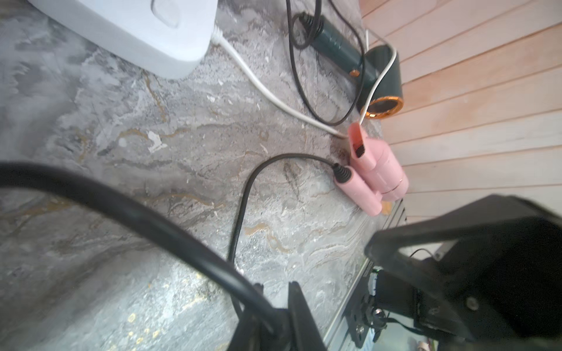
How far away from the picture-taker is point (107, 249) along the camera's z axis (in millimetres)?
114

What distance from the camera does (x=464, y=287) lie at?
0.102 metres

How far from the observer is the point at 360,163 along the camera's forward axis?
0.965 ft

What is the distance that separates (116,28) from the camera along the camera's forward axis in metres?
0.102

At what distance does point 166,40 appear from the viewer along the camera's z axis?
11.8 centimetres

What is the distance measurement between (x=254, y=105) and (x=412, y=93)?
0.484 m

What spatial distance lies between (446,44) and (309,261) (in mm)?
528

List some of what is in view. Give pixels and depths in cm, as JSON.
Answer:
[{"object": "power strip", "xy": [137, 27], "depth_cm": 10.8}]

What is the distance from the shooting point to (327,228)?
0.278m

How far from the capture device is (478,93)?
42.2cm

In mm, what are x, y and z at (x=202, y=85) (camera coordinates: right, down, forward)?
(-61, -73, 164)

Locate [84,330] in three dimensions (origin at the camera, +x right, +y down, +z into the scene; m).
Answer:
(-0.102, 0.075, 0.104)

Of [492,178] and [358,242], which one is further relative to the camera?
[492,178]

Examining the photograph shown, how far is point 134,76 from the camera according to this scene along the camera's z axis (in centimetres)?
13.1

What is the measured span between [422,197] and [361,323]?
1.313 ft

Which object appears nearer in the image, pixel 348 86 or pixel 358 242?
pixel 358 242

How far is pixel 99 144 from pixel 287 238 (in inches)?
6.93

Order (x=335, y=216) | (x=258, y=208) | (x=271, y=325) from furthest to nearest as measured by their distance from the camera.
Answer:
(x=335, y=216), (x=258, y=208), (x=271, y=325)
